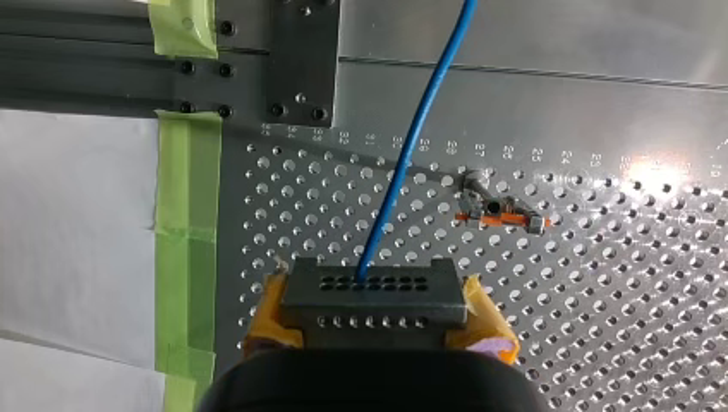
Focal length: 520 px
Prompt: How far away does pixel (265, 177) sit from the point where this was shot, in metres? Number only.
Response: 0.40

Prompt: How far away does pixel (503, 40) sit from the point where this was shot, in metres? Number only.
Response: 0.36

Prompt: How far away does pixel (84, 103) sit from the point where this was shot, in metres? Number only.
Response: 0.41

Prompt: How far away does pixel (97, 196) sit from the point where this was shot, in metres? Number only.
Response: 0.42

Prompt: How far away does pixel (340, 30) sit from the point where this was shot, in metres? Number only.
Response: 0.37

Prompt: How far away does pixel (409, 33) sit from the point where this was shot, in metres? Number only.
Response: 0.37

